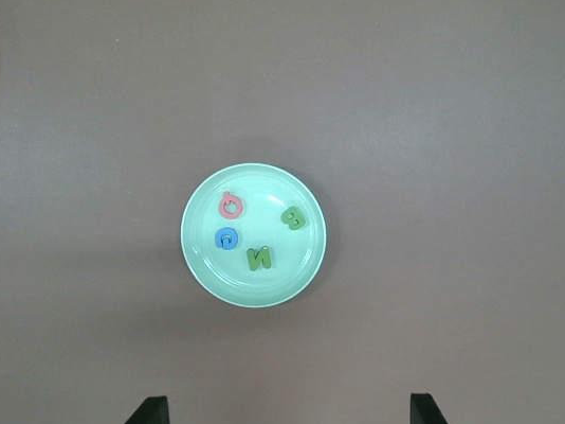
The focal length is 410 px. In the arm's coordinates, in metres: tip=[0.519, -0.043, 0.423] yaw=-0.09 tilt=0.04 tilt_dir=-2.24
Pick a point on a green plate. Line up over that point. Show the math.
Green plate: pixel (261, 193)
Spot straight below the gripper: (312, 250)
Gap right in the picture ≈ -0.069 m
Gap up in the picture ≈ 0.080 m
Picture right, in the arm's axes = (cos(yaw), sin(yaw)) = (cos(-0.09), sin(-0.09)) = (0.996, -0.090)
Picture up, in the arm's axes = (-sin(yaw), cos(yaw)) = (0.090, 0.996)
Move = gap right × picture right + gap up × picture up = -0.069 × (0.996, -0.090) + 0.080 × (0.090, 0.996) = (-0.062, 0.086) m
New position = tip + move = (0.519, -0.043) + (-0.062, 0.086) = (0.457, 0.043) m
Distance to move = √((-0.062)² + 0.086²) = 0.106 m
Lined up before moving (within 0.02 m)? 0.106 ≥ 0.02, so no
